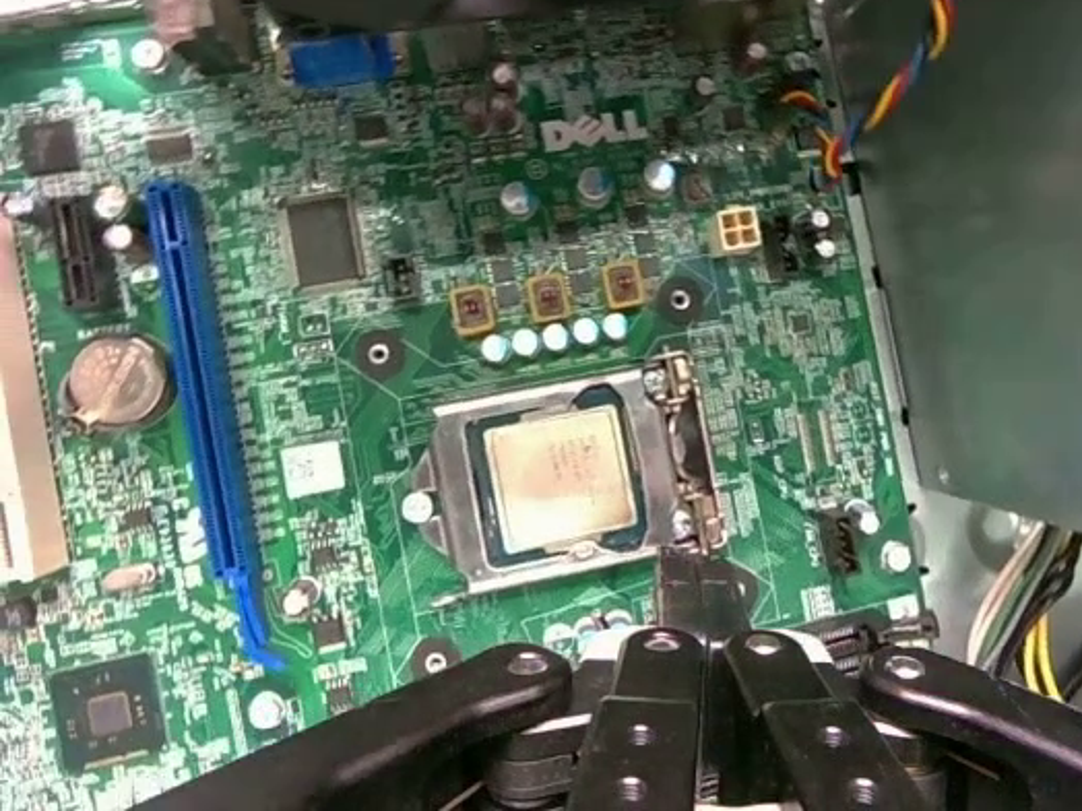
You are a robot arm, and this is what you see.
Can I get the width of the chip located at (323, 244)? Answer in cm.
Maybe 1.7 cm.

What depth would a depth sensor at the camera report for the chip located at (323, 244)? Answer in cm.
The depth is 19.6 cm.

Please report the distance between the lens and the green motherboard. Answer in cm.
20.1 cm, roughly.

